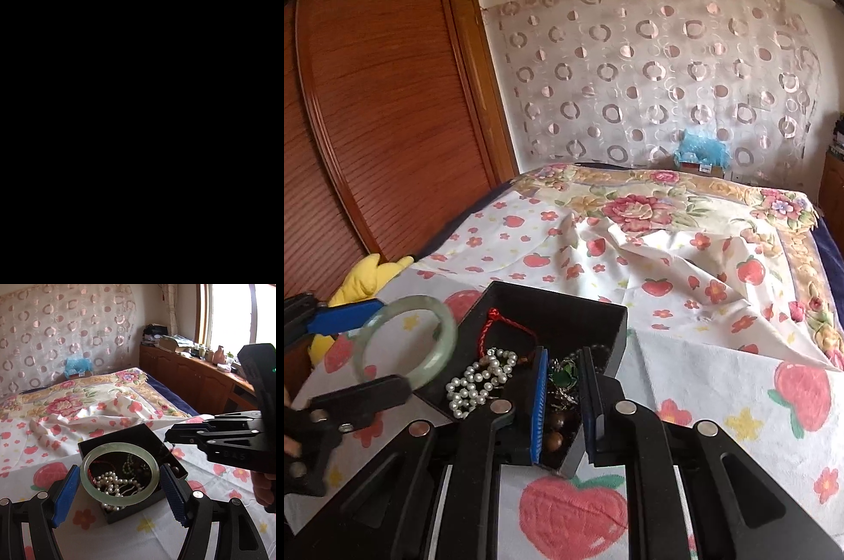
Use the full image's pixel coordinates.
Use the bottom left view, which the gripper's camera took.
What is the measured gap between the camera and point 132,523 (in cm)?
17.1

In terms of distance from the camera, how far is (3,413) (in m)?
0.695

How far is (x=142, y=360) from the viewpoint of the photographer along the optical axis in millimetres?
2115

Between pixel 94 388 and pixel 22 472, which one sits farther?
pixel 94 388

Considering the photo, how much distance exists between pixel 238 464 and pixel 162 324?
92.65 inches

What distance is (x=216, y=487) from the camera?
22.5 cm

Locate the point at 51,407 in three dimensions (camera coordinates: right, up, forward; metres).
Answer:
(-0.608, 0.113, 0.876)

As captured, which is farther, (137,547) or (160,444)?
(160,444)

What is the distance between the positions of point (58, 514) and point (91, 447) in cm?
17.0

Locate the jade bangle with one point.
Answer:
(119,500)

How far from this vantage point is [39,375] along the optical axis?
1473 millimetres

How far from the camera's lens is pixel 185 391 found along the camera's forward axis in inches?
62.28

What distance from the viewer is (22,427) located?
2.180 ft

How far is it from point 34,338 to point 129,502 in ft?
6.477

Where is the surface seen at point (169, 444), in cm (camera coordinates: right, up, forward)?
(7.0, -4.8, 31.0)

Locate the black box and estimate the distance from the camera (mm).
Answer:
[143,436], 267 mm

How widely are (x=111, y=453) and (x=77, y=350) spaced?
186.8cm

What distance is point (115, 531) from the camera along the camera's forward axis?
15.8cm

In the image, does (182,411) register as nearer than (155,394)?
Yes
